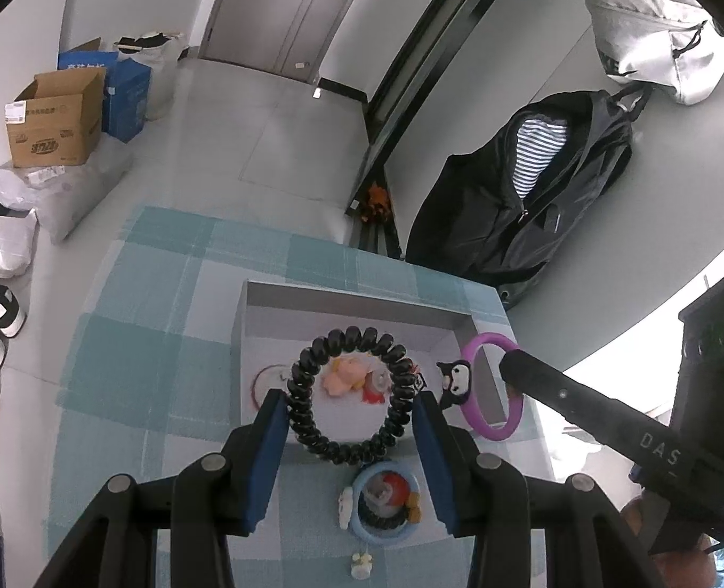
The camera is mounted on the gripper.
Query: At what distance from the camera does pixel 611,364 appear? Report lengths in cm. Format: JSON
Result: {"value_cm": 39}
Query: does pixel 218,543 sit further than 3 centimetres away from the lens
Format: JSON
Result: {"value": true}
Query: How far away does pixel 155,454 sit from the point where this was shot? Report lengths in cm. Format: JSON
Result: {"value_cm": 15}
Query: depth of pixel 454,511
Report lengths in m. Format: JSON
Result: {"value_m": 0.06}
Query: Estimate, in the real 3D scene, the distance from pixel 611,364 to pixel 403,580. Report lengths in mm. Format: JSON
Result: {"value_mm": 431}
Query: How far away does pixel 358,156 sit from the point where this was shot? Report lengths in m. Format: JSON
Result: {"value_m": 1.46}
